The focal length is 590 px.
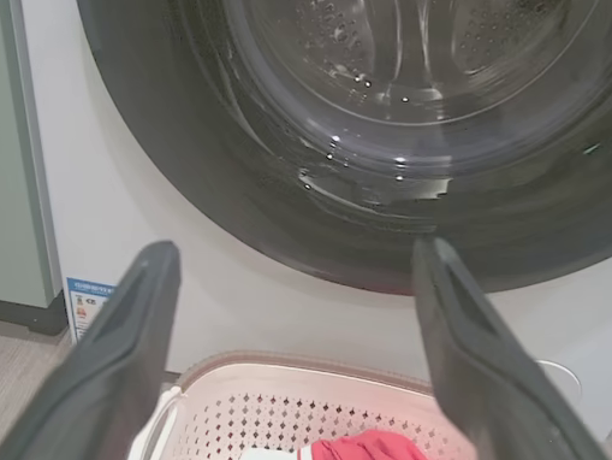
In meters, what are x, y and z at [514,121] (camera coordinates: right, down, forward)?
(0.172, -0.090, 0.482)

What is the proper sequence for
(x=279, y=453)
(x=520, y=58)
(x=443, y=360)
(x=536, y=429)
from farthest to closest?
(x=279, y=453) → (x=520, y=58) → (x=443, y=360) → (x=536, y=429)

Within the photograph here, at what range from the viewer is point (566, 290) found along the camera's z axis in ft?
1.79

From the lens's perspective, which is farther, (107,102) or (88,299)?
(88,299)

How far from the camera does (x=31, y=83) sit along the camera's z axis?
1.669 ft

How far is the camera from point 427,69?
18.99 inches

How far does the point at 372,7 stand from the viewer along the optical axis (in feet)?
1.52

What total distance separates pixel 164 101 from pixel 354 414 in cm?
34.1

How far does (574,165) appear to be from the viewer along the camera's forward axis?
0.45 meters

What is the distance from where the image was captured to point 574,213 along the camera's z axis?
455mm

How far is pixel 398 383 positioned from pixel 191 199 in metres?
0.26

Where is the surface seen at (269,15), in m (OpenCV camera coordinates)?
(-0.029, -0.172, 0.468)

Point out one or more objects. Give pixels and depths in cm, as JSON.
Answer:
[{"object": "basket", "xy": [265, 396], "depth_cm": 57.4}, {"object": "door", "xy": [469, 11], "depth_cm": 44.8}]

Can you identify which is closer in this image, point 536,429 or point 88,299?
point 536,429

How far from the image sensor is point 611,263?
1.711 ft

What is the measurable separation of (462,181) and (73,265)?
395 mm

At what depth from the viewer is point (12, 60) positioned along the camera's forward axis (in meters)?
0.50

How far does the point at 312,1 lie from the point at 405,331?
32.9cm
